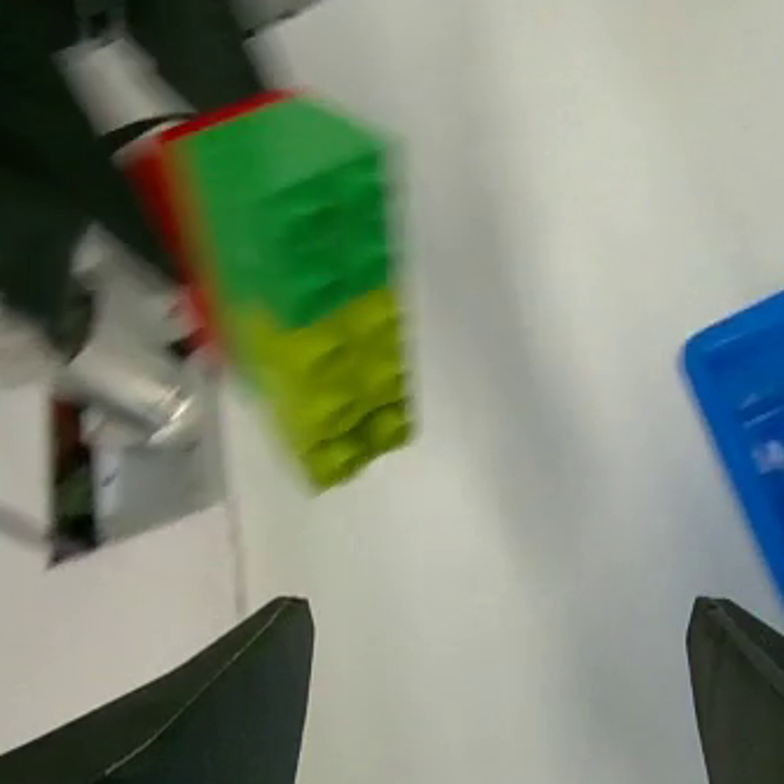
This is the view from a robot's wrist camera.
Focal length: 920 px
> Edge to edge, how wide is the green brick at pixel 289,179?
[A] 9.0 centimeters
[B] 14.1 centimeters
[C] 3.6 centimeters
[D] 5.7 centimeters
C
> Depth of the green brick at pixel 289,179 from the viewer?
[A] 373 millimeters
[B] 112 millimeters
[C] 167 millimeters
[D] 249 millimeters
C
